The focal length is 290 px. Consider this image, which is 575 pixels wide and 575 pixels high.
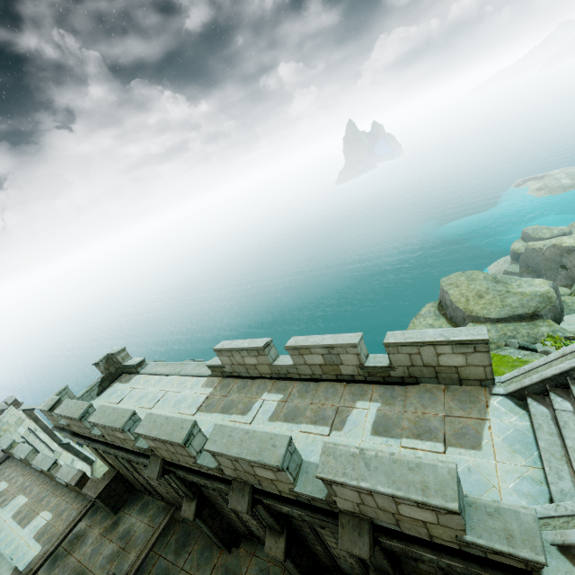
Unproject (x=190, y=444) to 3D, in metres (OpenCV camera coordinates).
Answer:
(-2.51, 4.07, 7.46)

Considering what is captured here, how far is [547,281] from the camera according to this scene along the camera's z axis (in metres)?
14.9

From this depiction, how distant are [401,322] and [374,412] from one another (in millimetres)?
59883

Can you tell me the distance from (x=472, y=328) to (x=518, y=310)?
9.26 m

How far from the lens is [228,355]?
34.5 feet

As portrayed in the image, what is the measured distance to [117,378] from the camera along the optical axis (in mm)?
15148

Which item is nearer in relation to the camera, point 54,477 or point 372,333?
point 54,477

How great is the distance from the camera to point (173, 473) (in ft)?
29.2

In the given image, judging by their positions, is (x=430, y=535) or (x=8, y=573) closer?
(x=430, y=535)

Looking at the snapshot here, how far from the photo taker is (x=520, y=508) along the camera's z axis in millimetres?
4246

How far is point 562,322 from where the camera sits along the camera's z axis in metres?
14.9

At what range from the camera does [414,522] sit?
4.65 meters

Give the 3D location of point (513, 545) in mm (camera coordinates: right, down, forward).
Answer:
(3156, 3608, 4016)

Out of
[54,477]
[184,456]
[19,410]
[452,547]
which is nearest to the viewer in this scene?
[452,547]

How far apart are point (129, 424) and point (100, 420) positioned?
1434 mm

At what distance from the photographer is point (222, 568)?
9.88 m

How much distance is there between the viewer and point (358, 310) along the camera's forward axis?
216ft

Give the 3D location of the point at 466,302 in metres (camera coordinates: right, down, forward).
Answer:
(9.54, 0.79, 15.30)

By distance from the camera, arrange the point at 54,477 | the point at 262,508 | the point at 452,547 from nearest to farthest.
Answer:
the point at 452,547, the point at 262,508, the point at 54,477

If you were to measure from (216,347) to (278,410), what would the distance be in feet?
11.3

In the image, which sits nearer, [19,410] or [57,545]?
[57,545]

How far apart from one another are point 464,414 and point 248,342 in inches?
260

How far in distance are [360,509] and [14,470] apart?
2723cm
